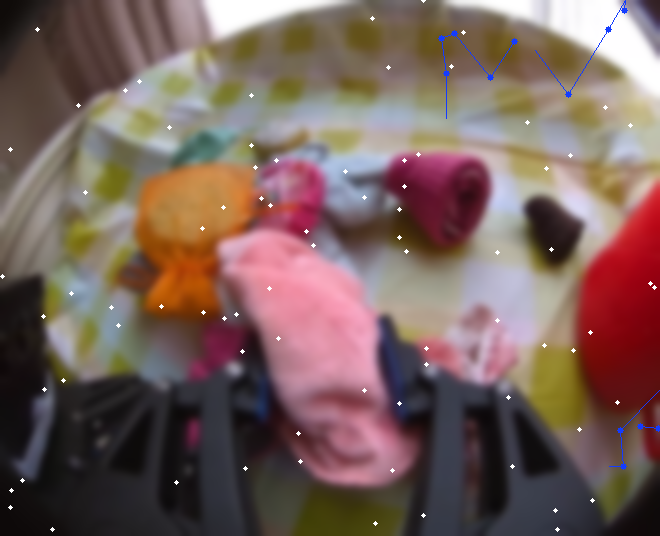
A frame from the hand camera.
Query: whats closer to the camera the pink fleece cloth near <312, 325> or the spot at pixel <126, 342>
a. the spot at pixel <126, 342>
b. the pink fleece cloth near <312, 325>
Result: b
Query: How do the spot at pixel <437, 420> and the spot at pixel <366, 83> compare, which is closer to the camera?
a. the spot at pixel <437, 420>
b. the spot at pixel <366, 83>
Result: a
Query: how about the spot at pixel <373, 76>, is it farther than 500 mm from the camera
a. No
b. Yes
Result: a
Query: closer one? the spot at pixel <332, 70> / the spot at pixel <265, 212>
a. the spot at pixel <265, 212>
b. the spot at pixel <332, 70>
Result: a
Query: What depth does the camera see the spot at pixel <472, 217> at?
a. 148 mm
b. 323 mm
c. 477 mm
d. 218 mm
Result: a
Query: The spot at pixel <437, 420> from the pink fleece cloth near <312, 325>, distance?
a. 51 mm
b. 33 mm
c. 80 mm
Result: a
